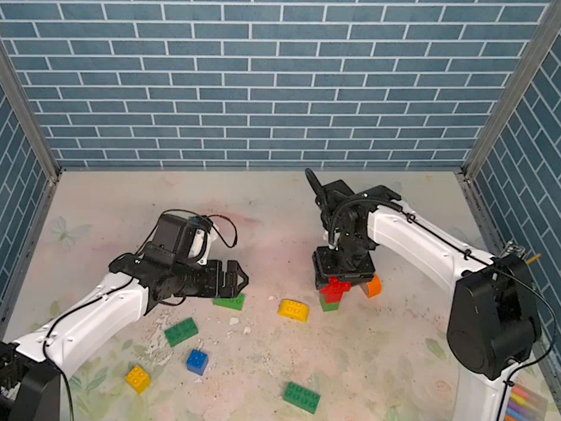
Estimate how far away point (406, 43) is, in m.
0.976
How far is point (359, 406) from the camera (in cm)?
83.9
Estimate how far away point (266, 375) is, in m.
0.877
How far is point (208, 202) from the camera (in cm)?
116.6
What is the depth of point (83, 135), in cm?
118.0
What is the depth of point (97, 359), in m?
0.894
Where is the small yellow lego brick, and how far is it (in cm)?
(140, 380), 83.3 cm
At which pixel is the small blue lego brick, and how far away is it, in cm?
(197, 361), 85.6 cm
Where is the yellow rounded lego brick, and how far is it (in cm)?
(289, 307), 95.0 cm
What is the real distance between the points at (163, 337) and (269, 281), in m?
0.265
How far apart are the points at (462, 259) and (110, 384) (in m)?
0.683
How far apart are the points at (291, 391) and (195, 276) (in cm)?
30.8
